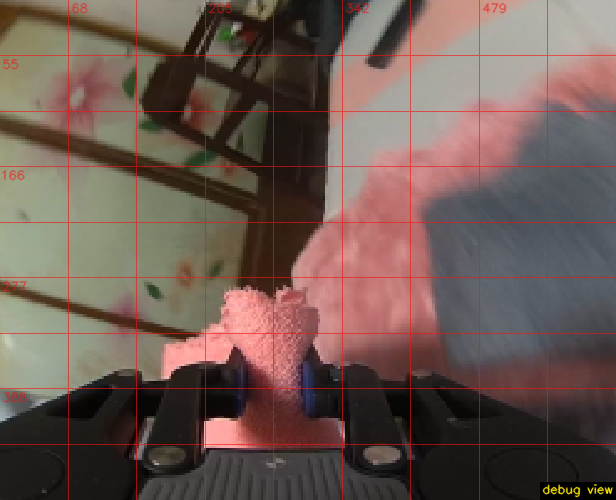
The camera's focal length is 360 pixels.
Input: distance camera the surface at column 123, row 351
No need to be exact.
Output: 124 cm
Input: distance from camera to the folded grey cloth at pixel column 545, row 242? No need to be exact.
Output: 16 cm
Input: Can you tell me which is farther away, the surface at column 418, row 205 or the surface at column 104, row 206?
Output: the surface at column 104, row 206
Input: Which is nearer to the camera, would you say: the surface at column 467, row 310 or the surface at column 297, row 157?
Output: the surface at column 467, row 310
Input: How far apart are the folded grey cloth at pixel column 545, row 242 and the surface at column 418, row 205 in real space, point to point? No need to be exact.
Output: 15 cm
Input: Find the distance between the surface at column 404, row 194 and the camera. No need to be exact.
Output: 32 cm
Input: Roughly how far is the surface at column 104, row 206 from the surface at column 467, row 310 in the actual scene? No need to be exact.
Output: 147 cm
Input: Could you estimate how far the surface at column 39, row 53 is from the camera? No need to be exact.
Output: 125 cm
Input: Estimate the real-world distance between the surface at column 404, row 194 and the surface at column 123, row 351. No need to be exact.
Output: 129 cm
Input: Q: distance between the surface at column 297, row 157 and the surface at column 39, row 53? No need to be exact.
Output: 144 cm
